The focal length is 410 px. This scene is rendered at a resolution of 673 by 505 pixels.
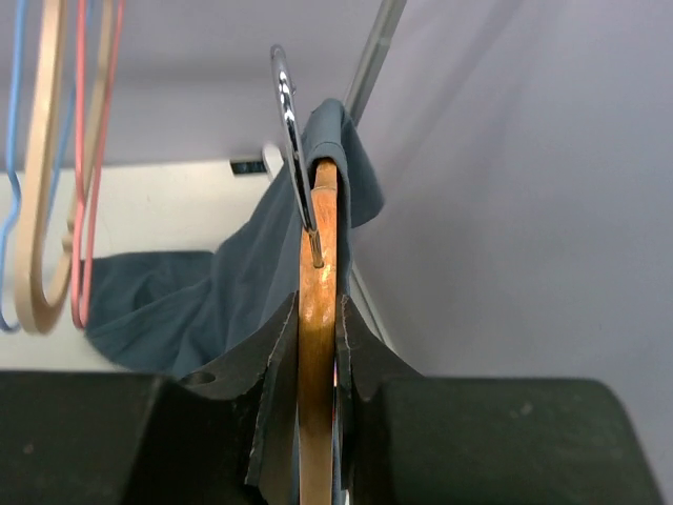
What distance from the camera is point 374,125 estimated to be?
24.71 inches

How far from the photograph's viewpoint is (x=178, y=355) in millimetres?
521

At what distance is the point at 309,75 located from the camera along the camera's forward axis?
2.080ft

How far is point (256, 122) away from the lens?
68.0cm

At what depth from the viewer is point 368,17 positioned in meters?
0.577

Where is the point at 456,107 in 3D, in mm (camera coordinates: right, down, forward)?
(141, -177, 482)

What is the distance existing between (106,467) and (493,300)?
50.3cm

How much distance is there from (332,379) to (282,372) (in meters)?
0.032

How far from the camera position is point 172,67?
54.3cm

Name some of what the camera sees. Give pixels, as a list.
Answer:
- metal hook (289, 137)
- hanger (315, 263)

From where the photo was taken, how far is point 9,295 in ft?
1.648

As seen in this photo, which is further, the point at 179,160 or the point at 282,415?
the point at 179,160

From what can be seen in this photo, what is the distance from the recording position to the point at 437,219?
546mm

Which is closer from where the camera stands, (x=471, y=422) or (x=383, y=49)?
(x=471, y=422)

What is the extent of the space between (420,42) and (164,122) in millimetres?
383

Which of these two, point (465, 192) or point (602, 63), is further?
point (465, 192)

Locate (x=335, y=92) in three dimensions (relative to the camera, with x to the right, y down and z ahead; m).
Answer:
(-0.001, -0.277, 0.683)

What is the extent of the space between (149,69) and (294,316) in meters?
0.543
